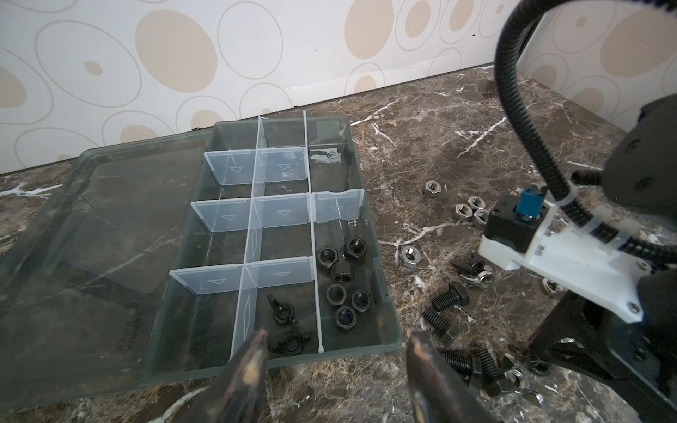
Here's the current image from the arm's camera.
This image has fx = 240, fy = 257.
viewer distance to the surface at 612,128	445 mm
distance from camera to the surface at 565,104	491 mm
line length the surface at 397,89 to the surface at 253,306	480 mm
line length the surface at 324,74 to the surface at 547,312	494 mm
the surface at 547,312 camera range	252 mm
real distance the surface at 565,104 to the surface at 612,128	89 mm
